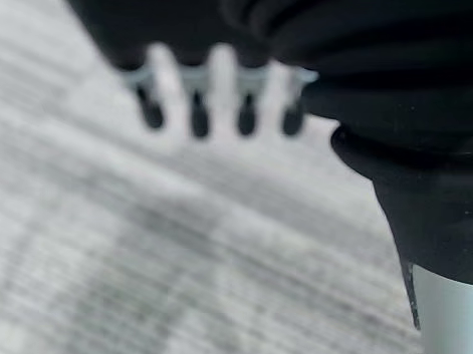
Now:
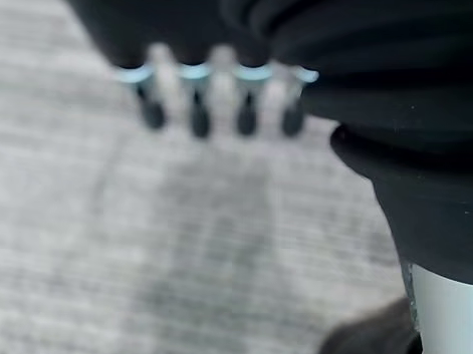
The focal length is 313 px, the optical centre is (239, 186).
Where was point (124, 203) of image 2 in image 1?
[51, 289]
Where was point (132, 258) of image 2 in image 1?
[37, 352]
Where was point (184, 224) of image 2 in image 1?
[104, 327]
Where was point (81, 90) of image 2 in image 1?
[54, 164]
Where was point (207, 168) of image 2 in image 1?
[146, 274]
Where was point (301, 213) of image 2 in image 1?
[222, 344]
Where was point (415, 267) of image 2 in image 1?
on the gripper
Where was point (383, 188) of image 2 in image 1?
on the gripper
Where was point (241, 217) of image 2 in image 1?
[163, 334]
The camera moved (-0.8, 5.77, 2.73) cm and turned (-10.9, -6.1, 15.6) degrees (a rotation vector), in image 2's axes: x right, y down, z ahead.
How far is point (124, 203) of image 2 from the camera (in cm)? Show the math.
Match in image 1: (51, 289)
Lens distortion: small
Without the rotation = (51, 289) rotated by (10.9, 6.1, -15.6) degrees = (125, 261)
Parallax in y = 261 - 203 = 58 px
Pixels from centre = 261 - 186 = 75 px
Depth = (focal length * move down - pixels from centre * move ahead) / parallax = (313 * 5.77 - 75 * 2.73) / 58 = (1806.01 - 204.75) / 58 = 1601.26 / 58 = 27.6 cm
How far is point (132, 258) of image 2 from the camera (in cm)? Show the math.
Match in image 1: (37, 352)
Lens distortion: small
Without the rotation = (37, 352) rotated by (10.9, 6.1, -15.6) degrees = (132, 313)
Parallax in y = 313 - 258 = 55 px
Pixels from centre = 313 - 186 = 127 px
Depth = (focal length * move down - pixels from centre * move ahead) / parallax = (313 * 5.77 - 127 * 2.73) / 55 = (1806.01 - 346.71) / 55 = 1459.3 / 55 = 26.5 cm
